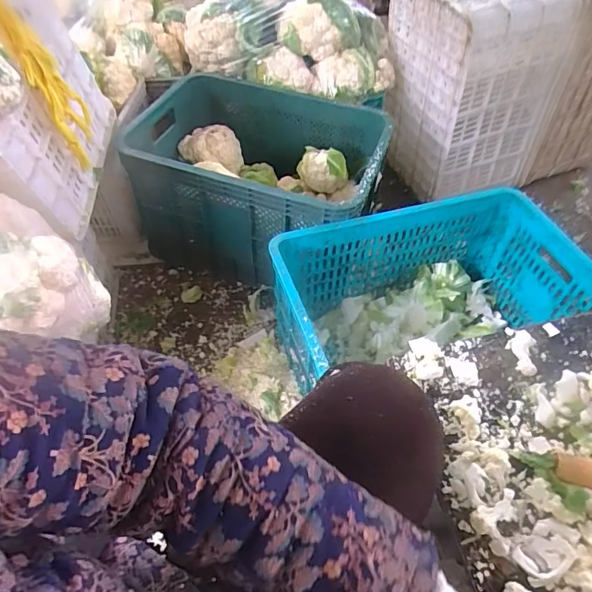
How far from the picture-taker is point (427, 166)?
3.848 ft

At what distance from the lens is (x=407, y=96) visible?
1176 millimetres

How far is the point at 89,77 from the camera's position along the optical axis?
799mm

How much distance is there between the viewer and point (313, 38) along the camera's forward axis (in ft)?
3.412

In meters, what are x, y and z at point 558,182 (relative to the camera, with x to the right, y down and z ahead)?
(0.755, -0.326, 1.293)

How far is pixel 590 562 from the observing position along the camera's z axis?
0.410 m

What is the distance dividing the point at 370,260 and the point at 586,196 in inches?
30.48

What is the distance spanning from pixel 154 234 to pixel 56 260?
0.541m

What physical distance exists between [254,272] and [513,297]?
567mm

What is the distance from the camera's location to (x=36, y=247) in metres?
0.525

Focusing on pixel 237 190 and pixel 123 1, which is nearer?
pixel 237 190

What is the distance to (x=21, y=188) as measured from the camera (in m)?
0.660

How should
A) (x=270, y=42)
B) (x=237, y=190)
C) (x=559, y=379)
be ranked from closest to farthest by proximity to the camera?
(x=559, y=379)
(x=237, y=190)
(x=270, y=42)

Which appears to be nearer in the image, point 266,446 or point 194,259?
point 266,446

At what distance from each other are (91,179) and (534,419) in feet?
2.632

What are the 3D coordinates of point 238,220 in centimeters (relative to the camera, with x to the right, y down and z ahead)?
(-11.7, -15.4, 91.1)

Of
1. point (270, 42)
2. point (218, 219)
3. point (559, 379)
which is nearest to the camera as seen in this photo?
point (559, 379)

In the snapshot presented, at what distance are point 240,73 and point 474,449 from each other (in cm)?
95.6

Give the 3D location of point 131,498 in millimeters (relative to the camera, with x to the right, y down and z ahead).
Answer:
(-95, 117, 260)

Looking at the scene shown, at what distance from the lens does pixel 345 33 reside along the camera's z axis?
40.20 inches

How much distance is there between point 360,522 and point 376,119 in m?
0.955

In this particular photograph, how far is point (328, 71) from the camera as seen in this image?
3.519ft
